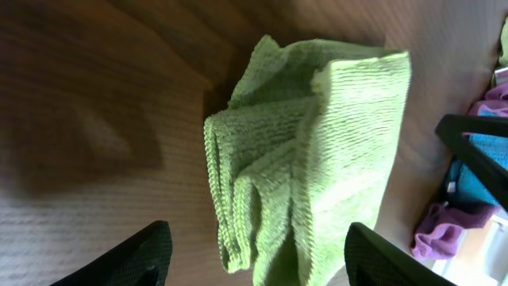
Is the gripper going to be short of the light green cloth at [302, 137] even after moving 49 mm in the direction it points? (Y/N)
N

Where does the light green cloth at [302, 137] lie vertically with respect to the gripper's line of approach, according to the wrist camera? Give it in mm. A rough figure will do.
23 mm up

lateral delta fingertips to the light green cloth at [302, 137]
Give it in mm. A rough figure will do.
22 mm to the right

